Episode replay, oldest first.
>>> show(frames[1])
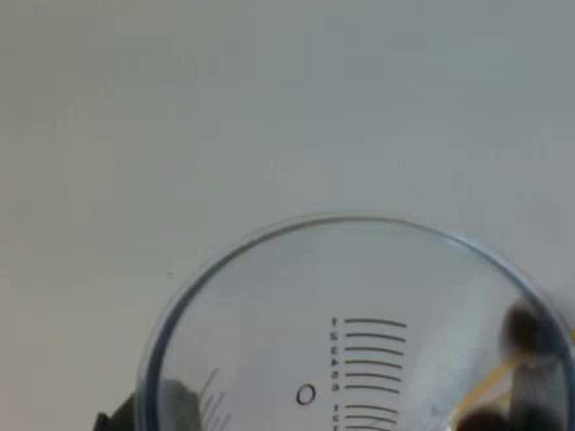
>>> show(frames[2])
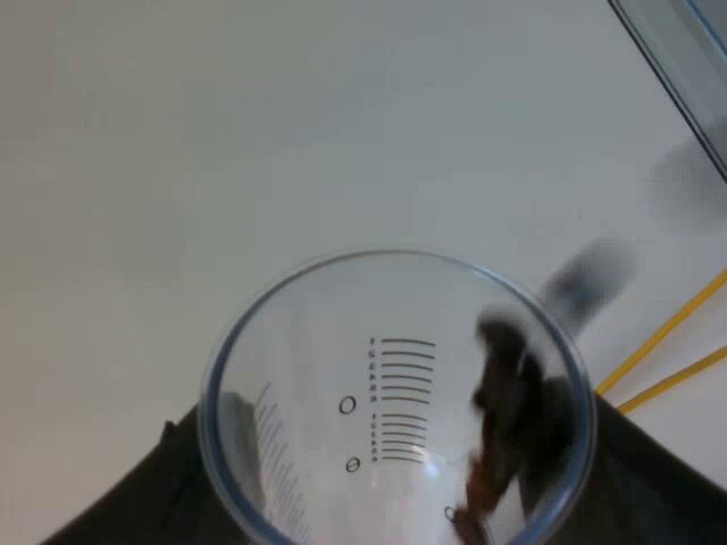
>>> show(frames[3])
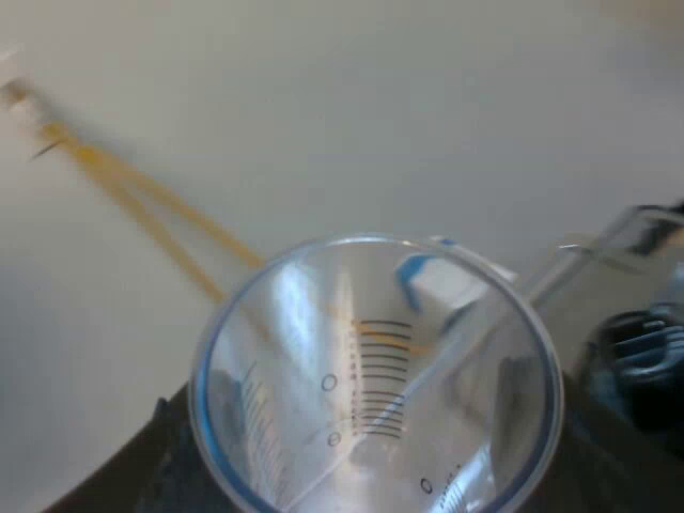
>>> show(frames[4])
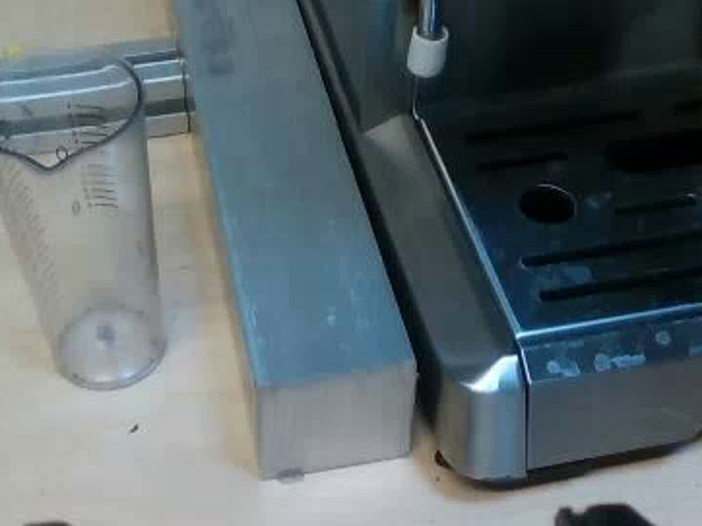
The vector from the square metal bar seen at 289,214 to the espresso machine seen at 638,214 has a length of 11.6 centimetres.
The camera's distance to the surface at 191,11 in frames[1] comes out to 61.3 centimetres.
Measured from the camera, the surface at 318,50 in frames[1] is 60.6 centimetres away.
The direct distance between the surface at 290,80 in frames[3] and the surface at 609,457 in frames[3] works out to 77.3 centimetres.
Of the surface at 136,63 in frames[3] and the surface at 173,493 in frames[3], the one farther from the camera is the surface at 136,63 in frames[3].
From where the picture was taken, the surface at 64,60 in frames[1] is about 59.0 centimetres away.
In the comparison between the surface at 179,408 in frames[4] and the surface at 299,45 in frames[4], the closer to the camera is the surface at 179,408 in frames[4].
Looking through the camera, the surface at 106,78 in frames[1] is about 58.5 centimetres away.
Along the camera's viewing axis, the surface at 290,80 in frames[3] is 80.1 centimetres out.
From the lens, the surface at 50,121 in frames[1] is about 57.0 centimetres away.
